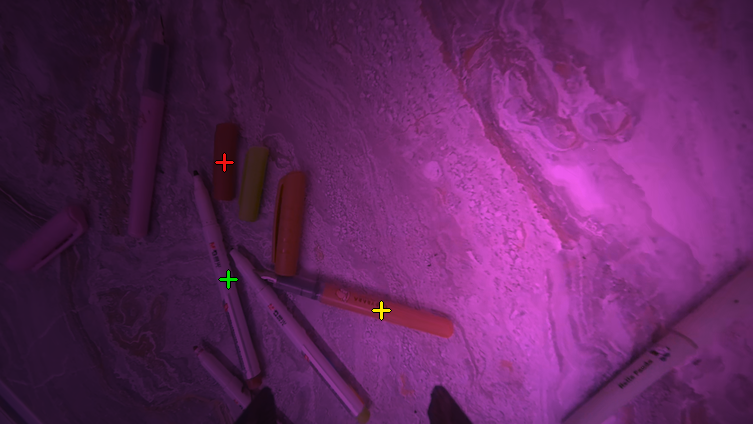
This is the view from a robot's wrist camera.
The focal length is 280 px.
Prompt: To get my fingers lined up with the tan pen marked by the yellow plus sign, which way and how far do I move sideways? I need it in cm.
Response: 1.8cm right

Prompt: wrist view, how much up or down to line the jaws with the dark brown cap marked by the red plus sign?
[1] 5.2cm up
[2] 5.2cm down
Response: [1]

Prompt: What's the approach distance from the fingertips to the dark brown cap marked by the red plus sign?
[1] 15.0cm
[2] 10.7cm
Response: [2]

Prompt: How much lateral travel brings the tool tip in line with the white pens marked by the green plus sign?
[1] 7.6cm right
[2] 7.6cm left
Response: [2]

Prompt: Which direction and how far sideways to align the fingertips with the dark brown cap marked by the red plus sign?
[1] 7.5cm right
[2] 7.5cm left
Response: [2]

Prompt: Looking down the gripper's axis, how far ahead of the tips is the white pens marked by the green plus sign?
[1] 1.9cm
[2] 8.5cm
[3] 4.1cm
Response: [2]

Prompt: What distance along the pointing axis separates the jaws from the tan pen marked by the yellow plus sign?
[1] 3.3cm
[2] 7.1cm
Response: [2]

